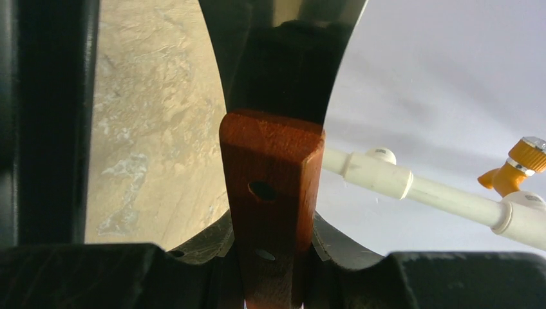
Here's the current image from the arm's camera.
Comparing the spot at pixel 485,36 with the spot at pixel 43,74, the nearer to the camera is the spot at pixel 43,74.
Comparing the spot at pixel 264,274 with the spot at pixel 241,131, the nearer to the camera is the spot at pixel 241,131.
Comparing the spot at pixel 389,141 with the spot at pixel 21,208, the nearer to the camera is the spot at pixel 21,208.
